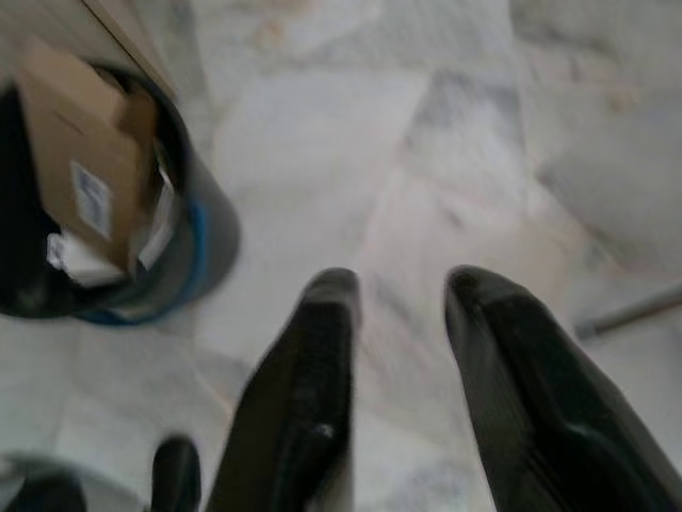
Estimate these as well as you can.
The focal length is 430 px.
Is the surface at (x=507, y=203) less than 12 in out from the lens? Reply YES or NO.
NO
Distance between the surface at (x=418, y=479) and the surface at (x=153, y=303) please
18.1 in
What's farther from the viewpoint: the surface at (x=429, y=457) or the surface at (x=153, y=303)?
the surface at (x=429, y=457)
